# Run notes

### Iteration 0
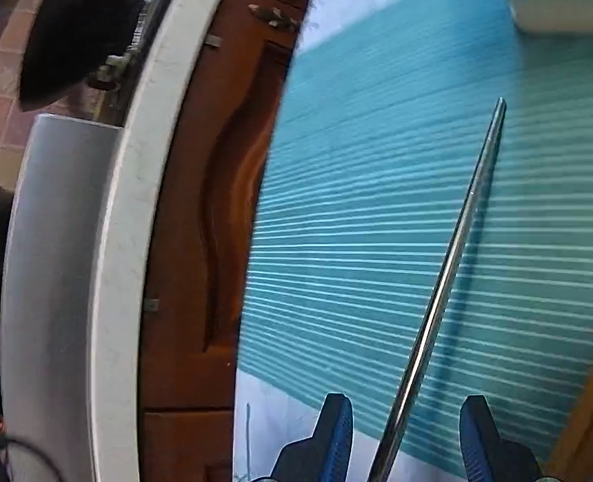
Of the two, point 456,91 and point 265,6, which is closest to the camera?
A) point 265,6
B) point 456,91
B) point 456,91


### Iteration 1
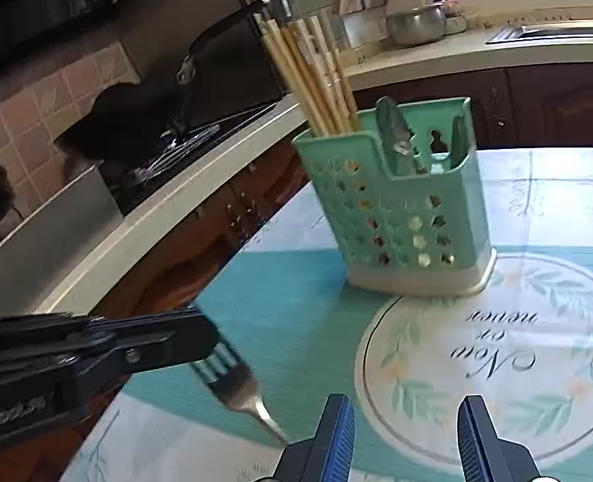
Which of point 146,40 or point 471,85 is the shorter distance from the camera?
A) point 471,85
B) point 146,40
A) point 471,85

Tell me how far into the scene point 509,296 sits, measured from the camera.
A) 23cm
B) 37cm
B) 37cm

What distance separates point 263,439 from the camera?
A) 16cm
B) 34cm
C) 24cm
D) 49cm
B) 34cm

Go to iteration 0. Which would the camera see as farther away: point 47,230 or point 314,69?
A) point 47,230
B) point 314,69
A) point 47,230

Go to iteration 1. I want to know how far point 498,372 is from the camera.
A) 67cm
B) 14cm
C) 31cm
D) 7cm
C) 31cm

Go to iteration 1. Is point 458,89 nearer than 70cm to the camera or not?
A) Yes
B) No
B) No

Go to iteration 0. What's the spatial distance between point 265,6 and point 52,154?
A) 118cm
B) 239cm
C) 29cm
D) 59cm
C) 29cm

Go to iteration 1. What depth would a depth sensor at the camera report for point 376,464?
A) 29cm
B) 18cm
A) 29cm

